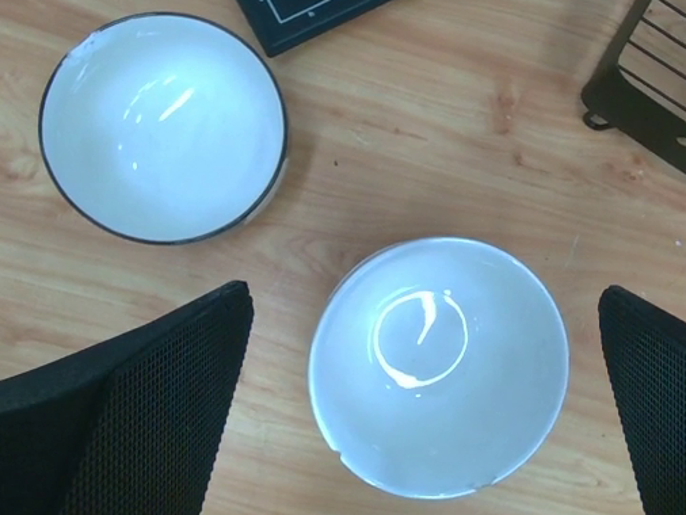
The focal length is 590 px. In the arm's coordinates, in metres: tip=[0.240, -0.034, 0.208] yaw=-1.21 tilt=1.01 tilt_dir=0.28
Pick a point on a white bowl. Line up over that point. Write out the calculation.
White bowl: pixel (441, 354)
Spot straight below the gripper: (386, 296)
Offset right in the picture ≈ 0.032 m
Offset up in the picture ≈ -0.029 m
Picture right, in the arm's axes = (cos(yaw), sin(yaw)) = (cos(-1.21), sin(-1.21)) = (0.353, -0.936)
Picture up, in the arm's axes = (-sin(yaw), cos(yaw)) = (0.936, 0.353)
Move = offset right * picture right + offset up * picture up = 0.032 * (0.353, -0.936) + (-0.029) * (0.936, 0.353) = (-0.016, -0.040) m
Target = tip + move = (0.240, -0.034) + (-0.016, -0.040) = (0.224, -0.074) m
Length of the move = sqrt((-0.016)^2 + (-0.040)^2) = 0.043 m
Lined up before moving (within 0.02 m)? 0.043 >= 0.02, so no
